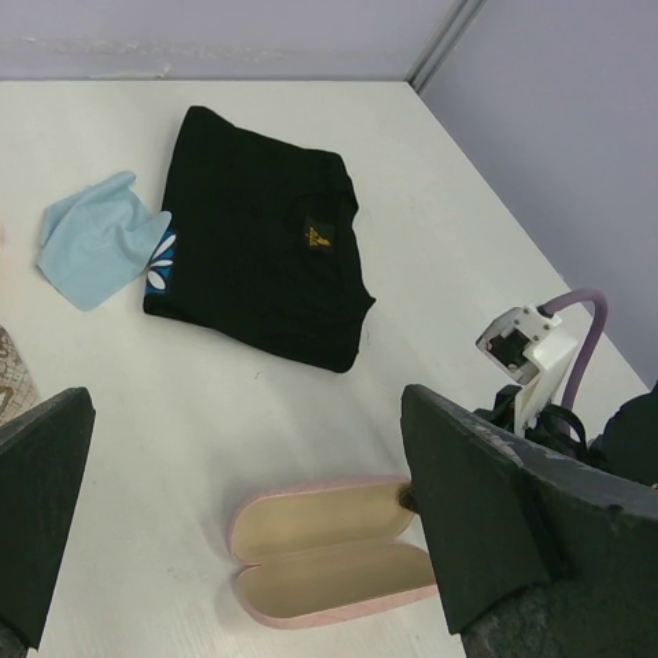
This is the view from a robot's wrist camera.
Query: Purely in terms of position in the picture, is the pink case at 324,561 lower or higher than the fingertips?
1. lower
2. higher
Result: 1. lower
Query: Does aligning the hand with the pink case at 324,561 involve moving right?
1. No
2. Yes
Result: 2. Yes
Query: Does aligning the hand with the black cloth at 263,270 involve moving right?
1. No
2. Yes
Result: 2. Yes
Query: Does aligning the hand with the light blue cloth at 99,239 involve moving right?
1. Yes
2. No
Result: 2. No
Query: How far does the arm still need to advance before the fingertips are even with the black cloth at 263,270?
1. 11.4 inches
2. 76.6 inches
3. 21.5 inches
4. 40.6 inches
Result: 1. 11.4 inches
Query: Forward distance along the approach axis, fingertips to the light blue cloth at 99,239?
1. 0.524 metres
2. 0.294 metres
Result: 2. 0.294 metres
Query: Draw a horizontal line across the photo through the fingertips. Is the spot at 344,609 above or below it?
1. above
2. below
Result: 2. below
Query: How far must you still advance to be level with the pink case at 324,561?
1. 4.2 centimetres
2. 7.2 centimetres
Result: 1. 4.2 centimetres
